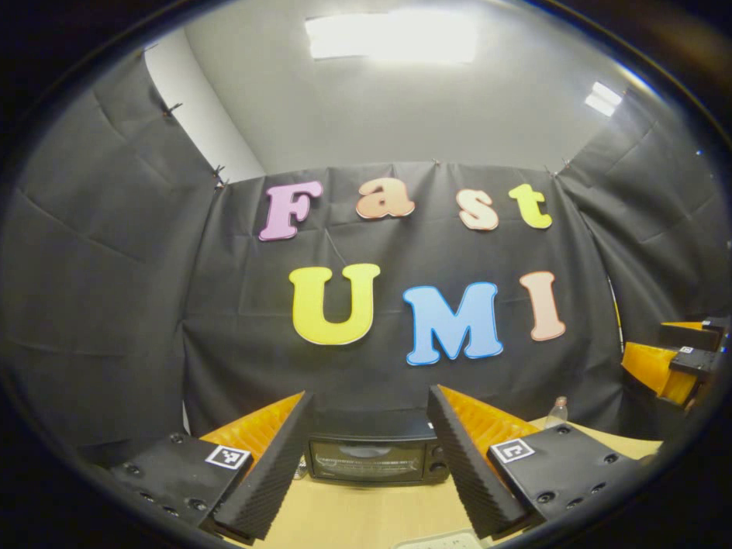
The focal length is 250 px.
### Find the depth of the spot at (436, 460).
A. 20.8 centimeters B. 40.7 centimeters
B

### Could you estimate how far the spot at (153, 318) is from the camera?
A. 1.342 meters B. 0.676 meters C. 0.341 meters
B

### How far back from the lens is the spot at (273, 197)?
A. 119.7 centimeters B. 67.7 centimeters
A

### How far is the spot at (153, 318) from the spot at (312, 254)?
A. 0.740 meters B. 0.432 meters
A

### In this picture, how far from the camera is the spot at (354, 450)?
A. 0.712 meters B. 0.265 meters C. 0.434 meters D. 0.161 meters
C

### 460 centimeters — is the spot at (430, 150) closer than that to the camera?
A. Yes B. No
A

